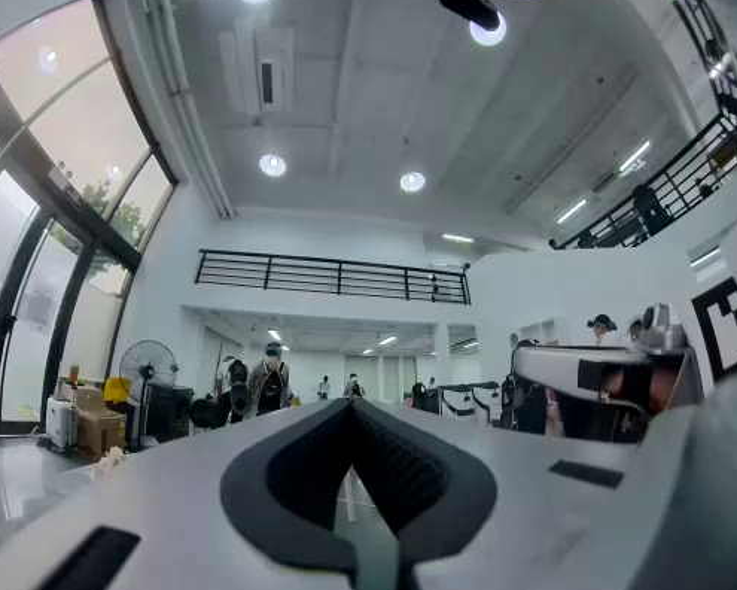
Input: Compute the norm of the vector from the point at (472, 312) to the point at (372, 234). Measure in feet. Roughly is fine. Say it as you would aloud.
Output: ten feet
Input: Compute the norm of the vector from the point at (436, 105) to the point at (402, 210). Measure in feet. Roughly is fine. Say it as you would aloud.
Output: eight feet
Input: Compute the norm of the vector from the point at (341, 176) to the point at (469, 292). Measure in feet. Roughly is fine. Say it as you would aloud.
Output: fourteen feet
Input: How far back from the lens is the point at (436, 105)? Measure in feet. Roughly is fine. Say it as you would aloud.
Output: twelve feet
Input: Is the point at (352, 367) or the point at (472, 312) the nearer one?
Output: the point at (472, 312)
Input: What's the z-distance of the point at (402, 210) from the camera? Measure in feet. Roughly is fine. Say it as you would aloud.
Output: eighteen feet
Input: How much distance separates the camera from the point at (469, 292)? Measure in feet. Roughly is fine. Say it as you would aloud.
Output: seventeen feet
